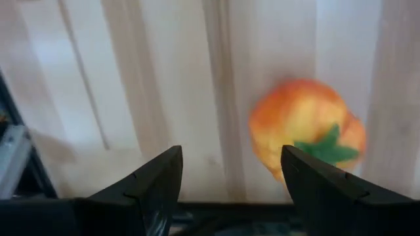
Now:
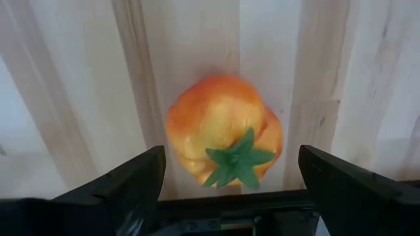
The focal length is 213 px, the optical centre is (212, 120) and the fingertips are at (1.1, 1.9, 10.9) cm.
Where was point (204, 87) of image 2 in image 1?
[287, 88]
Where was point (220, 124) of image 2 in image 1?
[305, 121]
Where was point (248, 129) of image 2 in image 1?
[332, 126]
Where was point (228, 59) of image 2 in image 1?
[304, 66]
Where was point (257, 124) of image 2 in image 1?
[341, 123]
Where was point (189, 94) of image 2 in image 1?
[271, 94]
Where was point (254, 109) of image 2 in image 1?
[337, 108]
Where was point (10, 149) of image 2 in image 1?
[112, 145]
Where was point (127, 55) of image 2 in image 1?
[213, 64]
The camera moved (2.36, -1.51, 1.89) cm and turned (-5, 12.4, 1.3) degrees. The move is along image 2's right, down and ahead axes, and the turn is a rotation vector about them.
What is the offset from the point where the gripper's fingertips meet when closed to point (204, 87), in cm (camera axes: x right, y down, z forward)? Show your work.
In image 1: (287, 88)
Lens distortion: small
Without the rotation = (287, 88) rotated by (5, -12.4, -1.3) degrees = (238, 70)
Parallax in x = 238 - 204 = 34 px
Pixels from centre = 238 - 212 = 26 px
Depth = (focal length * move right - pixels from centre * move ahead) / parallax = (213 * 2.36 - 26 * 1.89) / 34 = (502.68 - 49.14) / 34 = 453.54 / 34 = 13.3 cm
Right of the camera = (x - centre x) * depth / focal length = (204 - 212) * 13.3 / 213 = -0.5 cm
Down from the camera = (y - centre y) * depth / focal length = (87 - 120) * 13.3 / 213 = -2.1 cm
Offset = (right, down, depth) - fingertips = (-0.5, -2.1, 13.3) - (1.1, 1.9, 10.9) = (-1.6, -4.0, 2.4) cm
Would the fingertips close on that exact spot? no
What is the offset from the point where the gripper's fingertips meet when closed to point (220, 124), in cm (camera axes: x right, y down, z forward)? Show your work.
In image 1: (305, 121)
Lens distortion: small
Without the rotation = (305, 121) rotated by (5, -12.4, -1.3) degrees = (254, 101)
Parallax in x = 254 - 220 = 34 px
Pixels from centre = 254 - 212 = 42 px
Depth = (focal length * move right - pixels from centre * move ahead) / parallax = (213 * 2.36 - 42 * 1.89) / 34 = (502.68 - 79.38) / 34 = 423.3 / 34 = 12.5 cm
Right of the camera = (x - centre x) * depth / focal length = (220 - 212) * 12.5 / 213 = 0.5 cm
Down from the camera = (y - centre y) * depth / focal length = (124 - 120) * 12.5 / 213 = 0.2 cm
Offset = (right, down, depth) - fingertips = (0.5, 0.2, 12.5) - (1.1, 1.9, 10.9) = (-0.6, -1.7, 1.6) cm
Would the fingertips close on that exact spot? no
